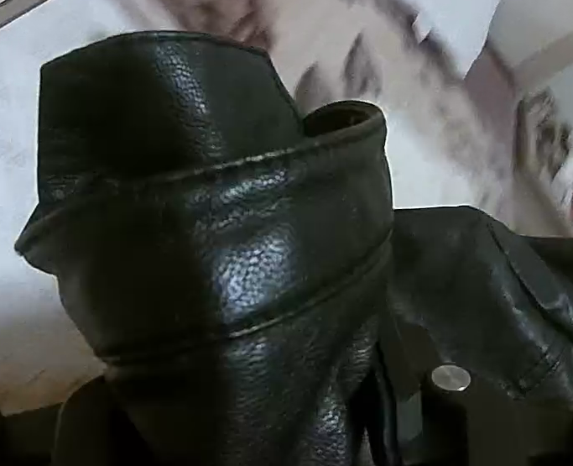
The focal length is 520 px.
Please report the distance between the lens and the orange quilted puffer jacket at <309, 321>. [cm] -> no orange quilted puffer jacket visible
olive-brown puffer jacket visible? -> nope
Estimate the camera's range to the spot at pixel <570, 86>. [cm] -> around 158.2 cm
